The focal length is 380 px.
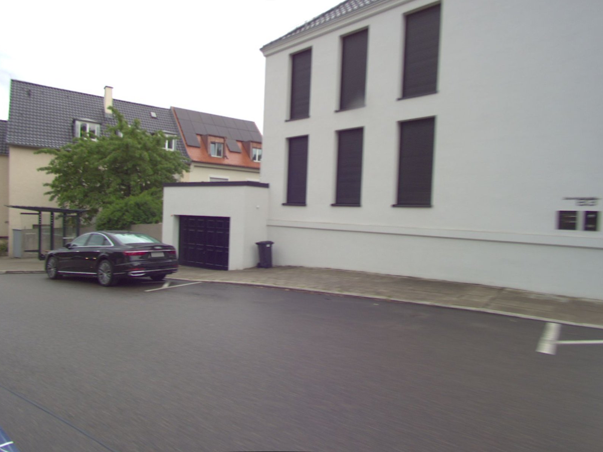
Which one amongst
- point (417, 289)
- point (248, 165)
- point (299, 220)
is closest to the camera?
point (417, 289)

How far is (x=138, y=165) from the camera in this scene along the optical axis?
18.6 metres

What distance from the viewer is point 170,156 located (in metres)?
19.8

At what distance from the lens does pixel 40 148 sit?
2206cm

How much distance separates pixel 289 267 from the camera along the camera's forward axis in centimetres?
1301

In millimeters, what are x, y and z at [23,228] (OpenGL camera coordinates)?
(-17237, -161, -22082)

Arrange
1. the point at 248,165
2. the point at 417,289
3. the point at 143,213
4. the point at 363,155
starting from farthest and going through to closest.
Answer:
the point at 248,165, the point at 143,213, the point at 363,155, the point at 417,289

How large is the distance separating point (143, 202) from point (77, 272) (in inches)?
266

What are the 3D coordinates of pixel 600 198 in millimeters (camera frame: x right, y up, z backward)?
(5915, 536, -7943)

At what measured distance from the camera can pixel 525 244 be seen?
8.75 meters

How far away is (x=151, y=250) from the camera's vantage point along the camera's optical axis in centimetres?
974

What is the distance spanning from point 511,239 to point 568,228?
1040 millimetres

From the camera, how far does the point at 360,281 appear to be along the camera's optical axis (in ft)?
31.8

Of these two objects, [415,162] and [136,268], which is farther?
[415,162]

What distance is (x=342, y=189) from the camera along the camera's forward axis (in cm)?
1203

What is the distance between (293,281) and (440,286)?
11.5 feet

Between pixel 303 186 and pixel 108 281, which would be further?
pixel 303 186

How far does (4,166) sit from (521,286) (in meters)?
31.3

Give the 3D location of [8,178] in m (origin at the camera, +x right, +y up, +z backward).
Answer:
(-20.98, 3.31, -25.41)

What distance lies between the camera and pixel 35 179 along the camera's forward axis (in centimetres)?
2232

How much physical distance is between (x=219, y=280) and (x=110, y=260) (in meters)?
2.96

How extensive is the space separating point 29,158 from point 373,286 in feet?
76.5

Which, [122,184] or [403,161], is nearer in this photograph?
[403,161]
